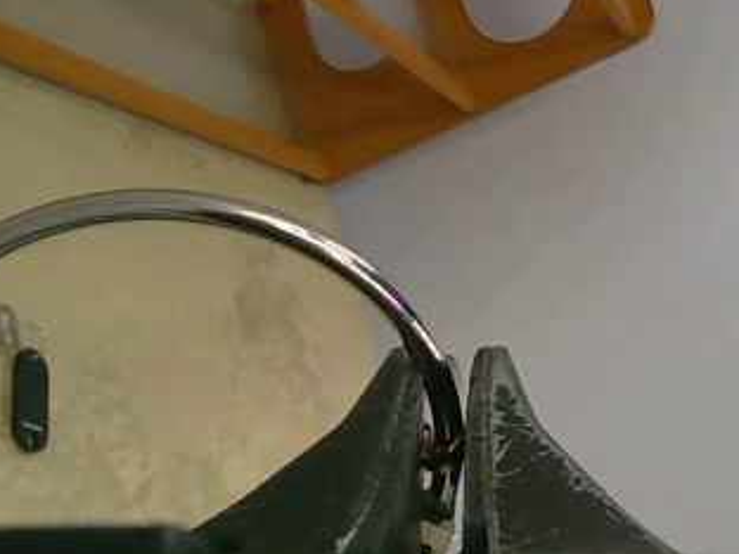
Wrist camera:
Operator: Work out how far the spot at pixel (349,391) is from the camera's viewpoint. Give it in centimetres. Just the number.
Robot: 70.7
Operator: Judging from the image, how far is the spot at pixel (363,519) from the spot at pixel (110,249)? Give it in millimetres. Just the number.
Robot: 473
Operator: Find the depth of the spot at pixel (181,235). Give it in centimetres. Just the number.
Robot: 59.5
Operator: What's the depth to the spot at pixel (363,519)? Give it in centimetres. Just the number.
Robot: 8.3
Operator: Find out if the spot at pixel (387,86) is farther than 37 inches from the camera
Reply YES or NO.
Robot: NO
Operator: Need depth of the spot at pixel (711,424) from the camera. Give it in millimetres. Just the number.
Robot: 686
